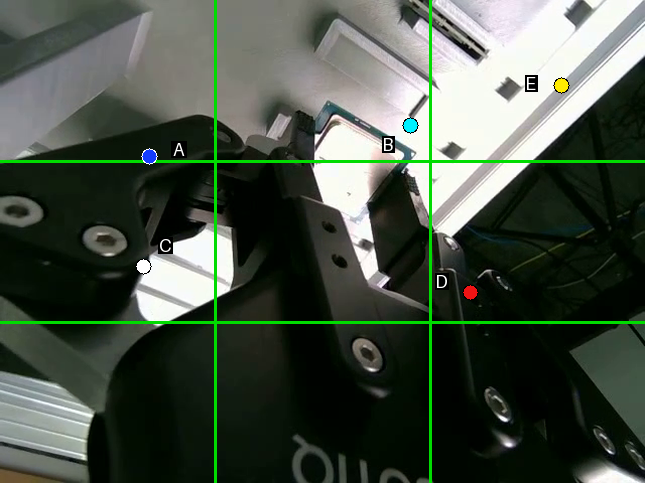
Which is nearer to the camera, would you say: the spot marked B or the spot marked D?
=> spot marked D
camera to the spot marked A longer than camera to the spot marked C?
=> yes
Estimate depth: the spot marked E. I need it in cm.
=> 19.5
